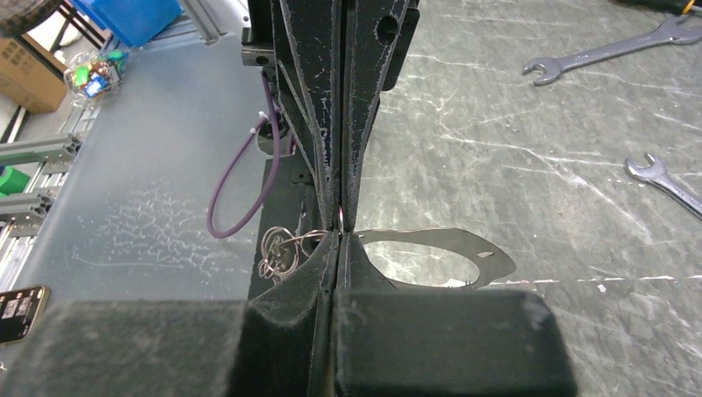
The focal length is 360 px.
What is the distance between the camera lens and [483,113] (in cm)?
47.6

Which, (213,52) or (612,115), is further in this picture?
(213,52)

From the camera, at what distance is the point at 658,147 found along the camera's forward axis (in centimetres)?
39.9

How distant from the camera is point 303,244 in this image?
0.437 m

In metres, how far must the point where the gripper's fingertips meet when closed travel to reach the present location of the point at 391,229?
0.282

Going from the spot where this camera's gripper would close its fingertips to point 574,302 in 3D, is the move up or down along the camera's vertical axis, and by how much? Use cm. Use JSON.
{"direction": "down", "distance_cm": 8.4}

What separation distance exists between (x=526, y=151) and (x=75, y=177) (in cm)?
70.7

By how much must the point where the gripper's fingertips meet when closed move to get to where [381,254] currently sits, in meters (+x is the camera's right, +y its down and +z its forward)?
(0.033, 0.048, 0.266)

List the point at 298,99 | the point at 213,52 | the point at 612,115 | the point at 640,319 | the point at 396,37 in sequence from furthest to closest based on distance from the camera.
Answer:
the point at 213,52 > the point at 612,115 > the point at 640,319 > the point at 298,99 > the point at 396,37

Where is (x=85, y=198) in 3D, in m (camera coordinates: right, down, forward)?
(-0.438, 0.003, 0.573)

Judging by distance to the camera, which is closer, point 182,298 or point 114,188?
point 182,298

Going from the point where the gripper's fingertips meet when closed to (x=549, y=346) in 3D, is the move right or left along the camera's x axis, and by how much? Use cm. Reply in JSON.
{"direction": "right", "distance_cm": 2.2}

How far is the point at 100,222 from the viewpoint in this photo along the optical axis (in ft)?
1.773

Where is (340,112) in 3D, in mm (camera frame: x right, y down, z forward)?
(-6, -31, 134)

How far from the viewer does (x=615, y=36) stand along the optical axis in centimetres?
48.6

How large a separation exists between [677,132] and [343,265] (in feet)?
1.580

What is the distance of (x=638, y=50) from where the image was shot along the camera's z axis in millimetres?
467

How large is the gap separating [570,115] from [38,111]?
107.25 inches

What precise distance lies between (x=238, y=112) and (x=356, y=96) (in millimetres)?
500

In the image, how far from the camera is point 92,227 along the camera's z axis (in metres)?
0.538

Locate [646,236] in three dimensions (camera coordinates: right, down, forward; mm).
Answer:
(293, 40, 359)

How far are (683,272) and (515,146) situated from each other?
20.5 centimetres

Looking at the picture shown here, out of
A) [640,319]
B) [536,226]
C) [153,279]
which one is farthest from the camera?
[153,279]

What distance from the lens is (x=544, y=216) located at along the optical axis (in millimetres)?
392

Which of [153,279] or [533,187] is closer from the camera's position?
[533,187]

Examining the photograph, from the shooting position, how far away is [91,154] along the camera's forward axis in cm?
62.4

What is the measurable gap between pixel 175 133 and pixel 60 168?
23.1 centimetres
